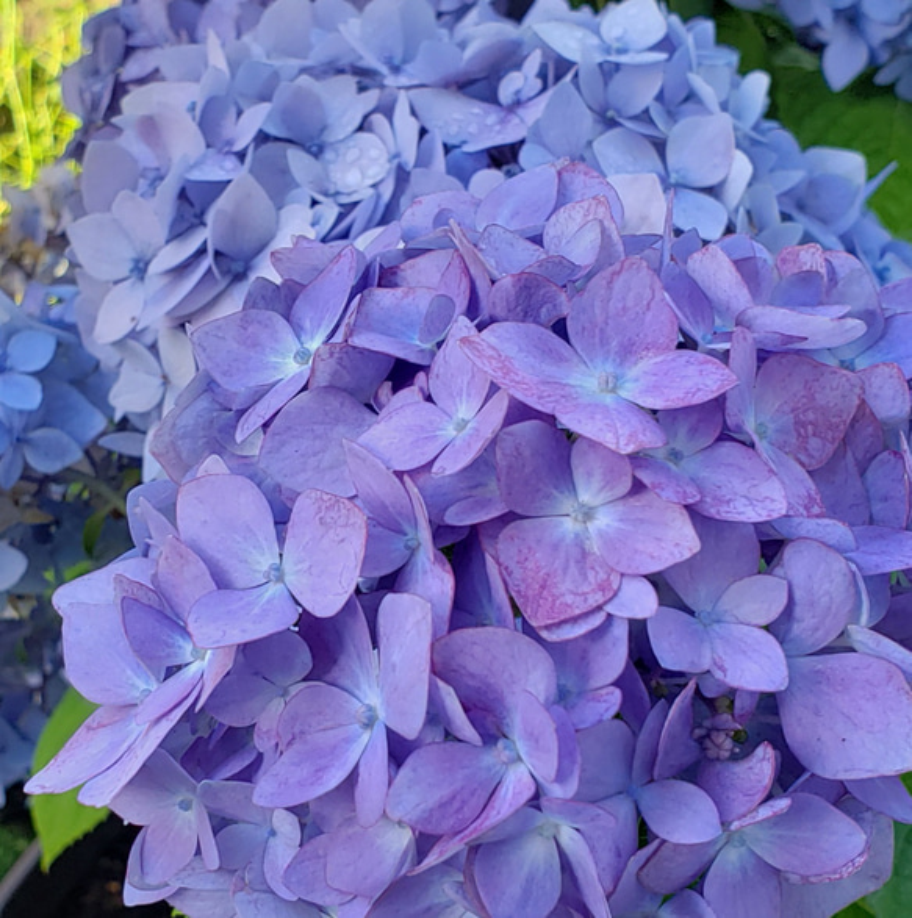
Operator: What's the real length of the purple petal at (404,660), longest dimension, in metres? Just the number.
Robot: 0.026
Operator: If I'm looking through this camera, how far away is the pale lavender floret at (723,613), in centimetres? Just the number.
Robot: 32.1
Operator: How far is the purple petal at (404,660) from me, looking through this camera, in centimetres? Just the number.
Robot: 30.0
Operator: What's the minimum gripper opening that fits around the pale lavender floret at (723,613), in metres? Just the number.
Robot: 0.032
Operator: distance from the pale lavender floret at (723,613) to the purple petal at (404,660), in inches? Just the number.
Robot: 2.5
